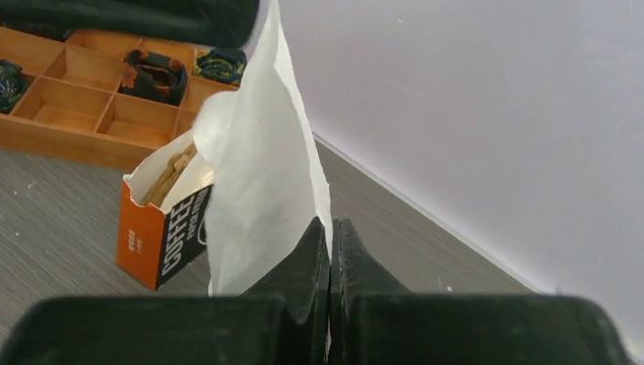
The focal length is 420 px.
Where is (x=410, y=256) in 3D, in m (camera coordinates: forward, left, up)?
(0.605, -0.128, -0.106)

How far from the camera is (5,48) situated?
0.580 meters

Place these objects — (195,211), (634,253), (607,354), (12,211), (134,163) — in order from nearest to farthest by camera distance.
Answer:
(607,354) → (195,211) → (12,211) → (134,163) → (634,253)

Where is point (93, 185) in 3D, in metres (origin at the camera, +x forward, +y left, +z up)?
(0.505, 0.268, -0.003)

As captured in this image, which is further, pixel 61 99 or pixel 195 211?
pixel 61 99

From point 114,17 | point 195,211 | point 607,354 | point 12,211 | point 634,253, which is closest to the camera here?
point 607,354

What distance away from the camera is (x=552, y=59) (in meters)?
0.521

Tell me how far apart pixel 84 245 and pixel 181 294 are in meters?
0.112

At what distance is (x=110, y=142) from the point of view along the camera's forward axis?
50.0 centimetres

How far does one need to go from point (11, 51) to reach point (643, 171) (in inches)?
33.64

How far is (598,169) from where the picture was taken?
0.551 meters

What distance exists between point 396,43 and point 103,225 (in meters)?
0.451

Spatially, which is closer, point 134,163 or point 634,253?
point 134,163

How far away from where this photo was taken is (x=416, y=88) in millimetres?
626

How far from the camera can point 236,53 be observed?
70.5 centimetres

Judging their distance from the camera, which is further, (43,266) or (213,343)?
(43,266)

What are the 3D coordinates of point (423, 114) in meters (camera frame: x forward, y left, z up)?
(0.640, -0.155, 0.103)

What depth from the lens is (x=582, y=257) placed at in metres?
0.615

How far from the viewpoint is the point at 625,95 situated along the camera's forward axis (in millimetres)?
499

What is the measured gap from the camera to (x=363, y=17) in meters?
0.618

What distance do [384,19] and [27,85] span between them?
46.7 centimetres

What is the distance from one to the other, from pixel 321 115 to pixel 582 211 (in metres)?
0.429

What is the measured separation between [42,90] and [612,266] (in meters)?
0.814
